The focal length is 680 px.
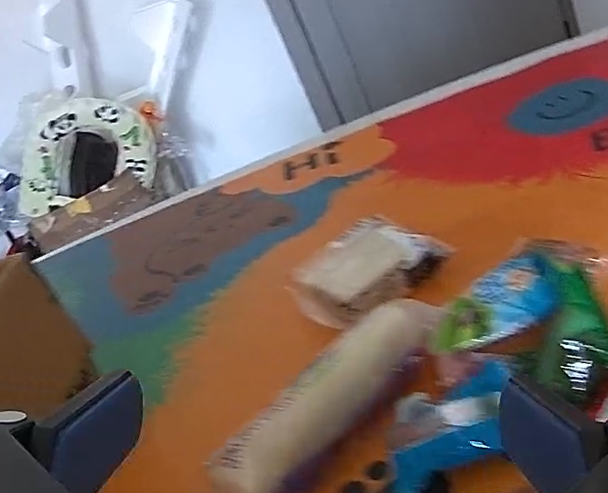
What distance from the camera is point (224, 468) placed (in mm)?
272

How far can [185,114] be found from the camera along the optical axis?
2045 mm

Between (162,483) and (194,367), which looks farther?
(194,367)

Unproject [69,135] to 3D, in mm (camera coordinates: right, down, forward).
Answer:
(-624, -291, 1723)

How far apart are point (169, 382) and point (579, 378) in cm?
24.4

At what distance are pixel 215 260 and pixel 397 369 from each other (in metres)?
0.24

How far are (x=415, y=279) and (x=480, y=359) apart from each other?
0.10 m

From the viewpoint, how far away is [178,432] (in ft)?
1.17

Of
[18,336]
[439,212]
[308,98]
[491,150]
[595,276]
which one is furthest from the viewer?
[308,98]

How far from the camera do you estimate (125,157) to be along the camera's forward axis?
1.78 m

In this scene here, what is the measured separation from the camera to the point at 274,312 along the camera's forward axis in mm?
418

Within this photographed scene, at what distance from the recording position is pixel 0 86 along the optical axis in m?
1.97

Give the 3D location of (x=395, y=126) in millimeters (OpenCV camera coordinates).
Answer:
(80, -104, 583)

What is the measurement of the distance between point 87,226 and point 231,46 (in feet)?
2.20

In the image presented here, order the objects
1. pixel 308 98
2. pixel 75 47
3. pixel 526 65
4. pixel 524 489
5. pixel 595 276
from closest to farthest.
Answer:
1. pixel 524 489
2. pixel 595 276
3. pixel 526 65
4. pixel 75 47
5. pixel 308 98

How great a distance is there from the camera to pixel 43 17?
5.769 feet

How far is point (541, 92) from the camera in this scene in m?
0.53

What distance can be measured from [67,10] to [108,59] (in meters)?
0.20

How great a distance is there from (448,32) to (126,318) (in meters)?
1.72

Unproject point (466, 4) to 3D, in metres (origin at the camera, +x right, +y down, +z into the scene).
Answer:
(0.487, -0.726, 1.915)

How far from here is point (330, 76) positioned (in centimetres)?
201.0

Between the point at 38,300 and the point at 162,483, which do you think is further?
the point at 38,300

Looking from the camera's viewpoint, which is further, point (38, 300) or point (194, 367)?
point (194, 367)
